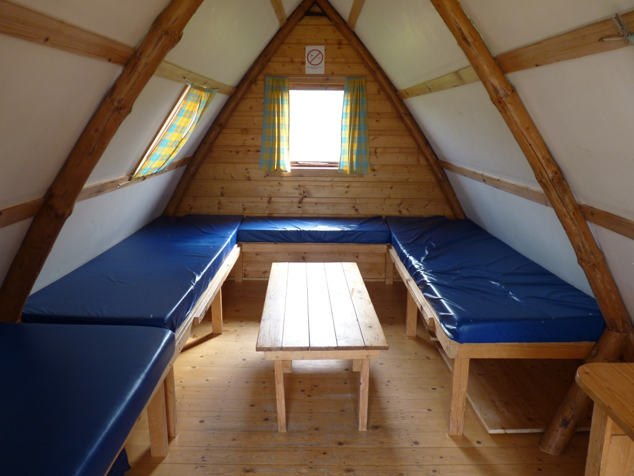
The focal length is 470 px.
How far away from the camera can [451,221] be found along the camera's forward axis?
4402 millimetres

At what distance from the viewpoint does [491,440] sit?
2.35 m

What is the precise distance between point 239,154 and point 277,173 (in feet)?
1.33

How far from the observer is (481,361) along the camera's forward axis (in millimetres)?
3080

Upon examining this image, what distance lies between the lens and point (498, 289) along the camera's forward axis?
272cm

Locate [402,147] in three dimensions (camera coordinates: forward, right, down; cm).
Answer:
(449, 82, -87)

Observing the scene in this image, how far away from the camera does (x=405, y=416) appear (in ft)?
8.27

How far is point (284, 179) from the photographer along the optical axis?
455 centimetres

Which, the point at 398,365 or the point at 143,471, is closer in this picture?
the point at 143,471

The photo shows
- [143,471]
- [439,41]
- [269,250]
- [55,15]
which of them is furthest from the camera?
[269,250]

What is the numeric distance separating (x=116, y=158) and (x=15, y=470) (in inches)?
71.1

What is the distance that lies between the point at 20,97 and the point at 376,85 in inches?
131

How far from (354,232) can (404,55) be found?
154 centimetres

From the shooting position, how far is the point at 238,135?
445 centimetres

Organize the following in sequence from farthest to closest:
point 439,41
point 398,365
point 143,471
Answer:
point 398,365 > point 439,41 > point 143,471

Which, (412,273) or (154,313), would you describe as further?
(412,273)

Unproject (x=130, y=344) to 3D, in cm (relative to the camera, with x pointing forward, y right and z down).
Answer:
(196, -78, 45)

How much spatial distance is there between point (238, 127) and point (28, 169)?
8.80 feet

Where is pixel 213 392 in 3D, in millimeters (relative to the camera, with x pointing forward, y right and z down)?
(2729, -607, 904)

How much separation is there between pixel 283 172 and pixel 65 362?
302 centimetres

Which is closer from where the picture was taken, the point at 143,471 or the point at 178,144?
the point at 143,471

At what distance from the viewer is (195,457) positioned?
2195 millimetres

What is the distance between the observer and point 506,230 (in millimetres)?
3508
